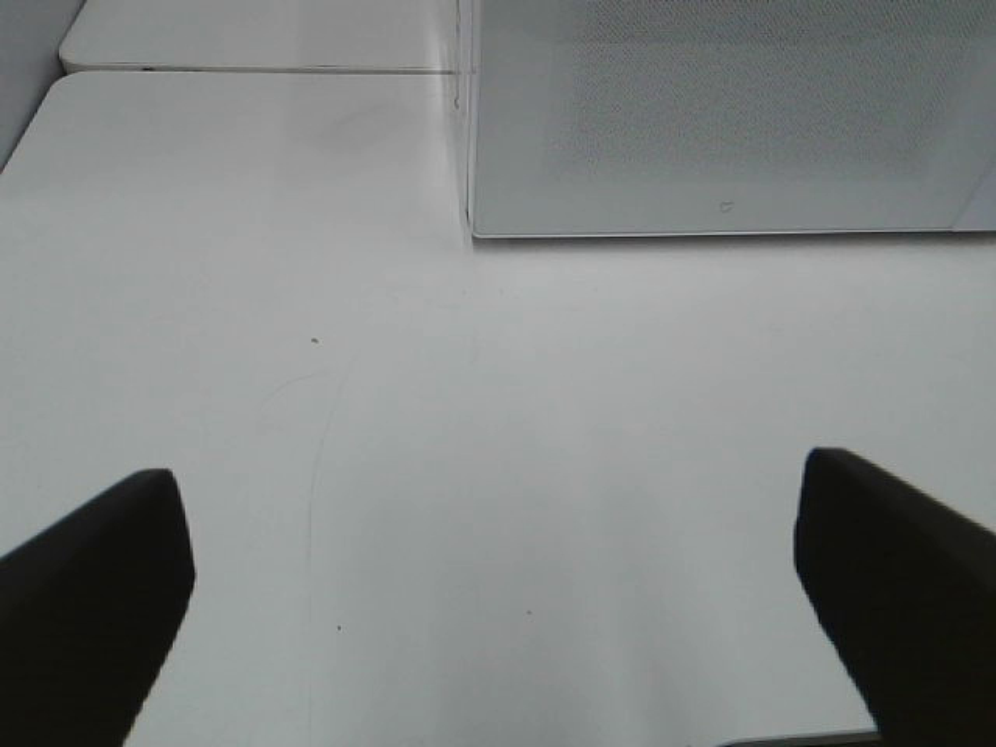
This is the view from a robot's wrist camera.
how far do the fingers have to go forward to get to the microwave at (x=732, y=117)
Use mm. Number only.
395
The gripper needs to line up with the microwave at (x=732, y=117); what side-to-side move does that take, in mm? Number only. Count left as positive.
-153
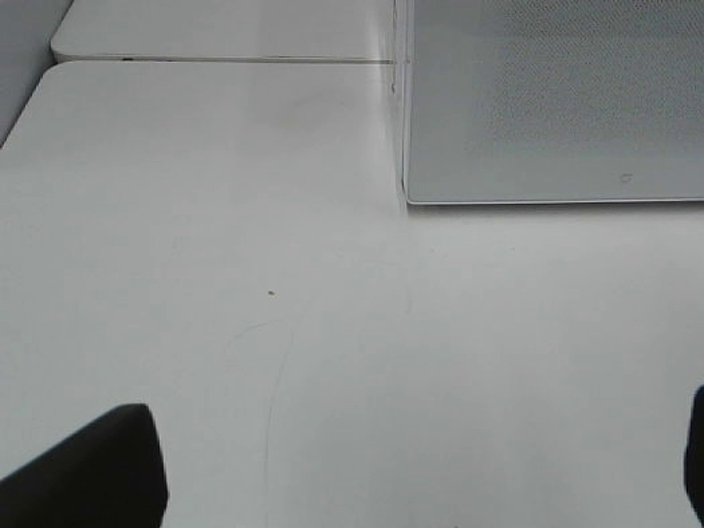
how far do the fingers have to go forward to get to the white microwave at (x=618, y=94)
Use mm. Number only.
392
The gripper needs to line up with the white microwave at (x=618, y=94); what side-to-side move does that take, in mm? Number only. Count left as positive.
-143
